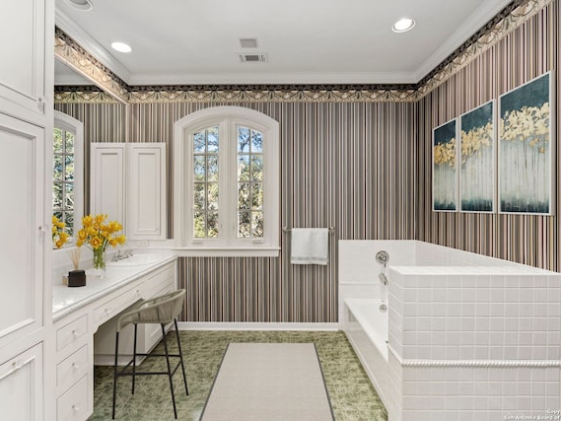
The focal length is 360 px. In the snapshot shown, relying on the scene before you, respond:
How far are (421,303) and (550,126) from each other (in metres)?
1.16

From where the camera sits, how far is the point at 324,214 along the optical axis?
3.76 meters

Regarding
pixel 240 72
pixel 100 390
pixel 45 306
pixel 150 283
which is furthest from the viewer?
pixel 240 72

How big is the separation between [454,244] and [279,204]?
166 cm

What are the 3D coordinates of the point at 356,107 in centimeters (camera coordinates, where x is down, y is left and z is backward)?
(-107, -79, -376)

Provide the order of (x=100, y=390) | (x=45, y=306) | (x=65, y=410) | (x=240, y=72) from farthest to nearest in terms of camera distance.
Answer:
(x=240, y=72) → (x=100, y=390) → (x=65, y=410) → (x=45, y=306)

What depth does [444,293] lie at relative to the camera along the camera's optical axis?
6.18ft

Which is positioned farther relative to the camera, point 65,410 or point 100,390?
point 100,390

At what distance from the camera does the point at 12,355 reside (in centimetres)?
133

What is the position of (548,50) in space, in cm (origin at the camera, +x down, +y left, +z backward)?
(-87, -146, -199)

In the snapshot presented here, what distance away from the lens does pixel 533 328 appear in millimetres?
1891

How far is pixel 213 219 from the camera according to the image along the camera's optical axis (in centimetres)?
380

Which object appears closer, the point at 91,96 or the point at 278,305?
the point at 91,96

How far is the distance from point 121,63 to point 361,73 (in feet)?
7.68

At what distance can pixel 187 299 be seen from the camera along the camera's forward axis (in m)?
3.77

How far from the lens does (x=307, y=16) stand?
8.47ft

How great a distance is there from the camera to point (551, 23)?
1983 mm

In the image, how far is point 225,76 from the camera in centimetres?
365

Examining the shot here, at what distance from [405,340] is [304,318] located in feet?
6.52

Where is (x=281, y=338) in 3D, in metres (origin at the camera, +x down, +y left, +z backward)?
(1.26, -0.01, -3.54)

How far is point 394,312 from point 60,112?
262 centimetres

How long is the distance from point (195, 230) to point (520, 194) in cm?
286
